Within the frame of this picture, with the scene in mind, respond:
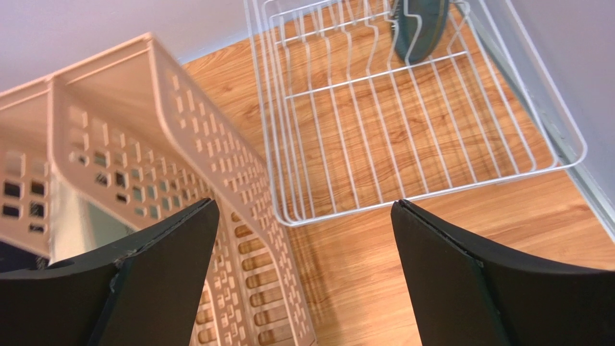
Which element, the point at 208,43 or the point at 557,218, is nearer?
the point at 557,218

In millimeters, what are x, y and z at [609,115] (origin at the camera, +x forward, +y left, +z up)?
(348, -346, 64)

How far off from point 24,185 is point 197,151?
16.4 cm

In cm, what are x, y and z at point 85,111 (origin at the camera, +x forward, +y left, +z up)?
(24.2, 17.1, 4.7)

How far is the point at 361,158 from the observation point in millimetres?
443

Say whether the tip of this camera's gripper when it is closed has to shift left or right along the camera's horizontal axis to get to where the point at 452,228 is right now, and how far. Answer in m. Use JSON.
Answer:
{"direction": "right", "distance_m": 0.050}

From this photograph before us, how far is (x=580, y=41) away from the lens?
354mm

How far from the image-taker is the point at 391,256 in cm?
39.7

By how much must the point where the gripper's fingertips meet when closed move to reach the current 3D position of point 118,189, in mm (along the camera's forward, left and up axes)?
(100, 149, 3)

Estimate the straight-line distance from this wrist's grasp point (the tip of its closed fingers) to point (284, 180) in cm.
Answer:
30.5

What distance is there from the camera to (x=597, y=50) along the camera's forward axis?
339 mm

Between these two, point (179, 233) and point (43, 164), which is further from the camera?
point (43, 164)

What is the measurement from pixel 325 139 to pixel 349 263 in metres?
0.18

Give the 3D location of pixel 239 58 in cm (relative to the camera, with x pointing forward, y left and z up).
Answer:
(54.4, 11.3, 19.9)

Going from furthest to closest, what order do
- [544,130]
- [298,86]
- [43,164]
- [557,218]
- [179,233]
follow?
1. [298,86]
2. [544,130]
3. [557,218]
4. [43,164]
5. [179,233]

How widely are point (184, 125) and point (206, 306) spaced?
0.29m

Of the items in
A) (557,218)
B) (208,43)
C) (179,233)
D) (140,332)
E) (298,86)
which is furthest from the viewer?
(208,43)

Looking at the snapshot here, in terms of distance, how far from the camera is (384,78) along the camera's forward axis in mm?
477

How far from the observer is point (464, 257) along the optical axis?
0.08 metres

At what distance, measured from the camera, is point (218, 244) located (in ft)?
1.31

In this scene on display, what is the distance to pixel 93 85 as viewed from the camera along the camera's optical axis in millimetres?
239

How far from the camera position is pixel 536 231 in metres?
0.37

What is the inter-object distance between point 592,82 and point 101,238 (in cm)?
54.4

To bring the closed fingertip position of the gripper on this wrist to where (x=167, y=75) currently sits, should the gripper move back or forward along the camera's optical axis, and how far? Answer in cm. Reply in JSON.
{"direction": "forward", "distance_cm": 7.1}

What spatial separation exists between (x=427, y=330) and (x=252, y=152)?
32.2 cm

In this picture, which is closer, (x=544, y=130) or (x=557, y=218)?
(x=557, y=218)

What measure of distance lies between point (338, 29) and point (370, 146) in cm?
22.0
